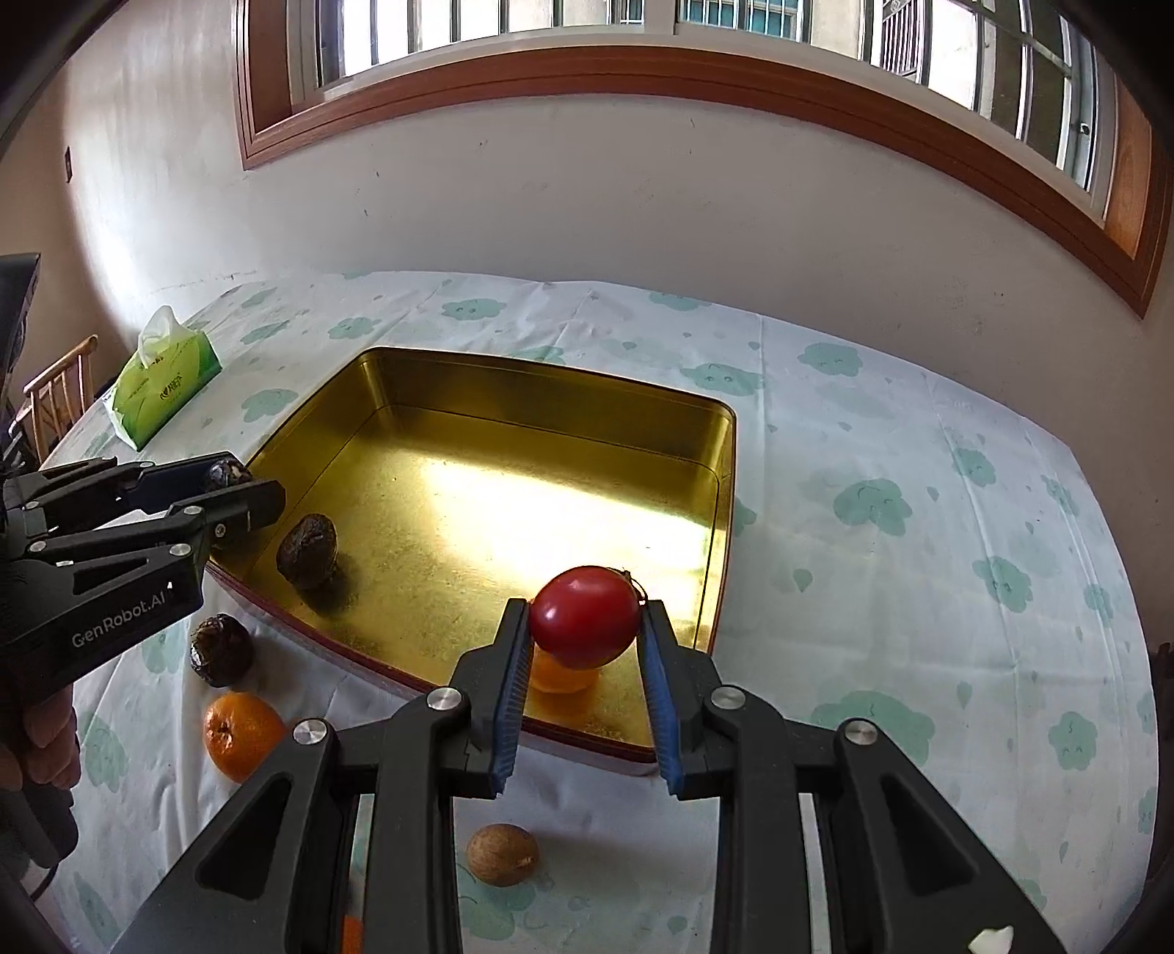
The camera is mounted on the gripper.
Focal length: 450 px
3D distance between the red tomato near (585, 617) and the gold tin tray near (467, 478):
6.6 in
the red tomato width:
1.1 in
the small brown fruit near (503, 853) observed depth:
4.5 in
